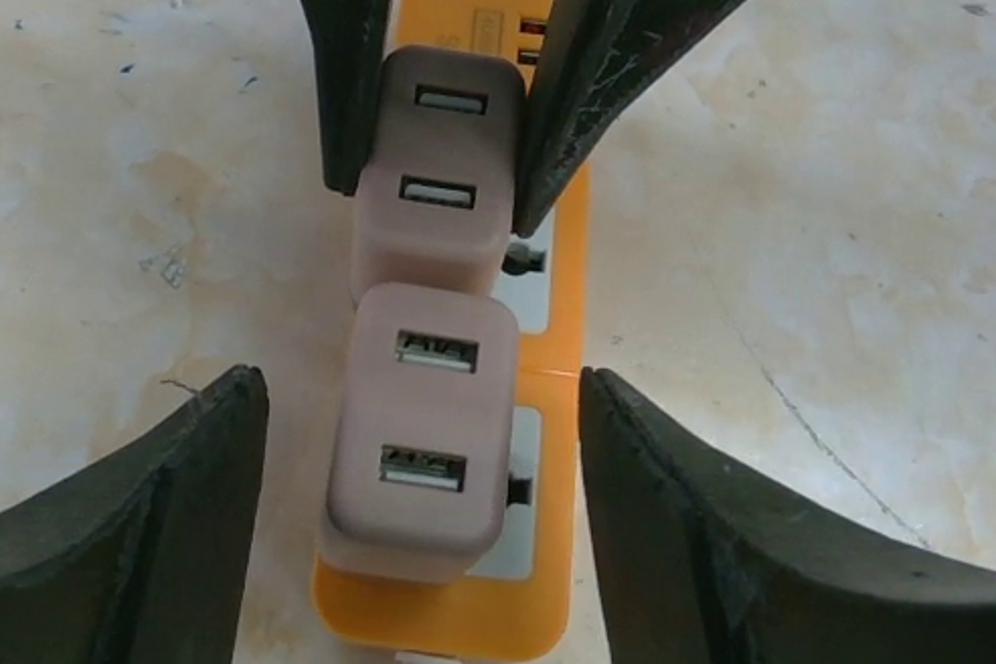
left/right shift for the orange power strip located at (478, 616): 1.1 centimeters right
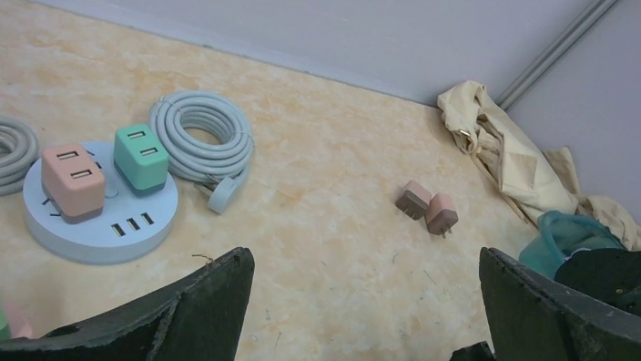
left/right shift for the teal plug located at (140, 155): 17.3 centimeters left
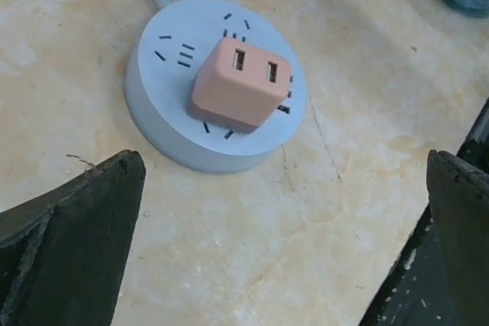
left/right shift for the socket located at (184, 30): 5.9 centimeters left
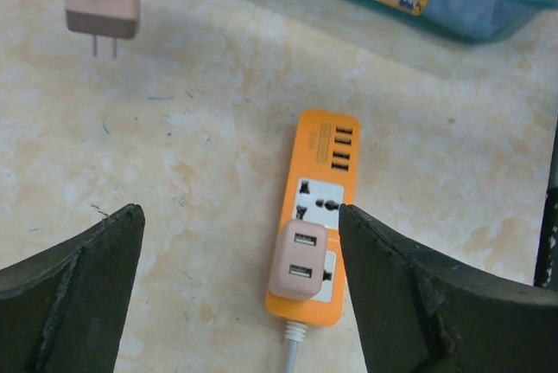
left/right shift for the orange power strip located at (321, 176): 6.0 centimeters right
